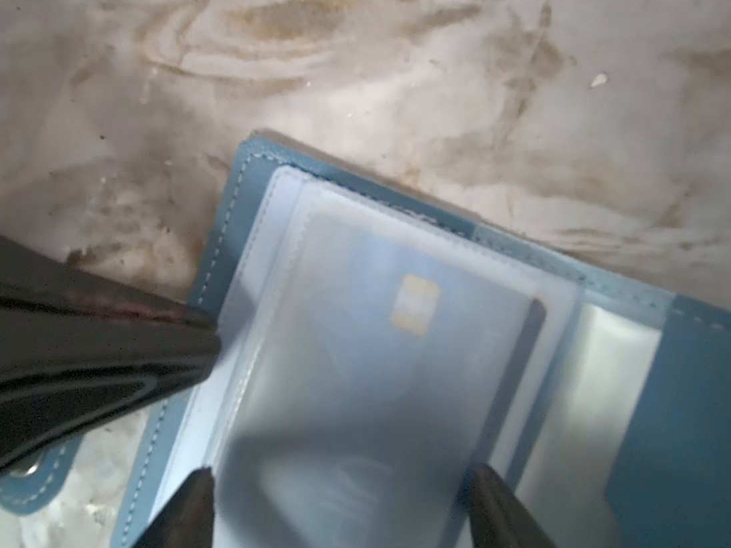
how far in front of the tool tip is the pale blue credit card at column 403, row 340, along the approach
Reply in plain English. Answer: The pale blue credit card at column 403, row 340: 0.016 meters.
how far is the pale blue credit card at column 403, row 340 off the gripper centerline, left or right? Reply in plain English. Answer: Should be 0.013 meters to the right.
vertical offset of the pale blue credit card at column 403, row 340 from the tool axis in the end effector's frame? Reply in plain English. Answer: Estimate: 0.025 meters up.
